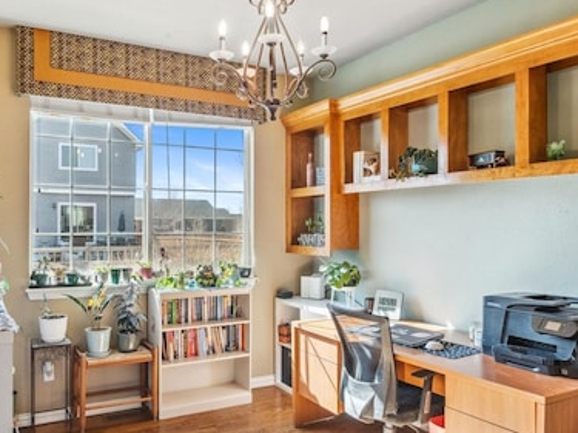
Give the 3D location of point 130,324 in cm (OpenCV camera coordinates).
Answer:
(-118, 80, 339)

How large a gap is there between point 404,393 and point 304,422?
3.11ft

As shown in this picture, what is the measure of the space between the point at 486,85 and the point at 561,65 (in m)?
0.42

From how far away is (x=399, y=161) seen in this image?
139 inches

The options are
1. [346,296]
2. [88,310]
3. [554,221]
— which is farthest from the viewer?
[346,296]

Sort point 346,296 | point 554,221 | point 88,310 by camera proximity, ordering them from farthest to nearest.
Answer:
1. point 346,296
2. point 88,310
3. point 554,221

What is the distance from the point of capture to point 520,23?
118 inches

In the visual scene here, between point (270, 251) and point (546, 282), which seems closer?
point (546, 282)

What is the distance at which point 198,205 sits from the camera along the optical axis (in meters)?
4.03

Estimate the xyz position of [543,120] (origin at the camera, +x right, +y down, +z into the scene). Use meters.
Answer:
(1.35, -0.52, 2.81)

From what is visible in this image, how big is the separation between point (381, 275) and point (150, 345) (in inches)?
73.8

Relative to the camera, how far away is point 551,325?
7.90ft

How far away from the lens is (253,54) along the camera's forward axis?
3.91 m

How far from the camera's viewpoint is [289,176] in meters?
4.38

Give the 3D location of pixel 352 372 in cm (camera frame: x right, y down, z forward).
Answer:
(35, 91, 286)

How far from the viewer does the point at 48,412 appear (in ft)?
10.5

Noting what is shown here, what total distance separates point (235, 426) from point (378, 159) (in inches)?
88.0

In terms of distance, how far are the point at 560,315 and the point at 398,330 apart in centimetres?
99

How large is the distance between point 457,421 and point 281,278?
216 centimetres

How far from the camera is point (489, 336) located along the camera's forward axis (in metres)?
2.73

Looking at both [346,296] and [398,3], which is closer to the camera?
[398,3]

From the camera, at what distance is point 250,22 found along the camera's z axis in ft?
10.6
